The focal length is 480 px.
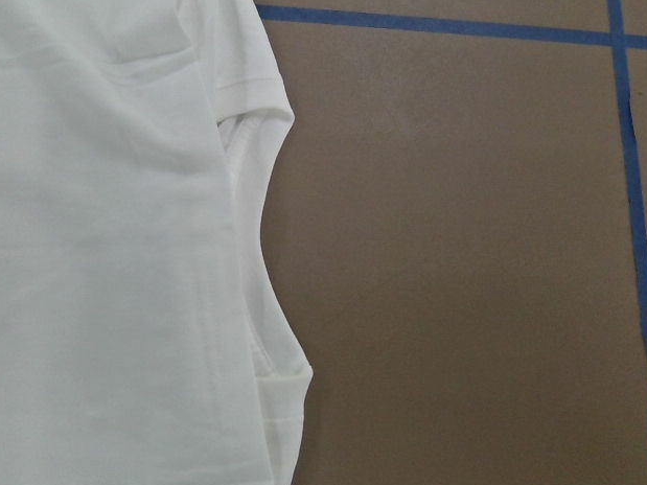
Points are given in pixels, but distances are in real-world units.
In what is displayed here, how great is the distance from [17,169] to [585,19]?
1.187ft

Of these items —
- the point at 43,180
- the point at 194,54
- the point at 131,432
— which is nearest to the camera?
the point at 131,432

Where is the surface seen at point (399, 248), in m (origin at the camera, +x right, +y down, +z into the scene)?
(0.044, 0.003, 0.277)

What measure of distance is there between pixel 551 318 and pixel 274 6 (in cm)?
24.9

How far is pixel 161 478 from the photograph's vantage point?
0.235 metres

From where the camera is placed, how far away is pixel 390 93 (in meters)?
0.294

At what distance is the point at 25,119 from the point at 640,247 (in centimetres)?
36.4

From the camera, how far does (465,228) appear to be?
0.926ft

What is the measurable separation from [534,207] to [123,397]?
252mm

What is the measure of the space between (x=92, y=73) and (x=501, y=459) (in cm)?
31.2

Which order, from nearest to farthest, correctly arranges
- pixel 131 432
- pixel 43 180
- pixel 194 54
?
pixel 131 432 < pixel 43 180 < pixel 194 54

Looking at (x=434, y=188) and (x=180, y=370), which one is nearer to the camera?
(x=180, y=370)

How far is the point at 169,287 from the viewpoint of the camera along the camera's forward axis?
258 millimetres

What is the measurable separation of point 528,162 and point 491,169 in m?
0.024

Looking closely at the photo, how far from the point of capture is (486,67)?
11.96 inches

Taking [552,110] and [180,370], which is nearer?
[180,370]

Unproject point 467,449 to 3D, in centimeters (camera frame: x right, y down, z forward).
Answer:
(7.7, 11.1, 25.9)

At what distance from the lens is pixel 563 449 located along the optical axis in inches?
10.37

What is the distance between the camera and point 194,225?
264mm

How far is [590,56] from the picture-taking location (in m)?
0.312

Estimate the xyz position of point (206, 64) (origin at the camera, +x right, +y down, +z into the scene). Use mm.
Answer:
(-69, -105, 284)

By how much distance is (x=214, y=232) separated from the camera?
26.5 cm
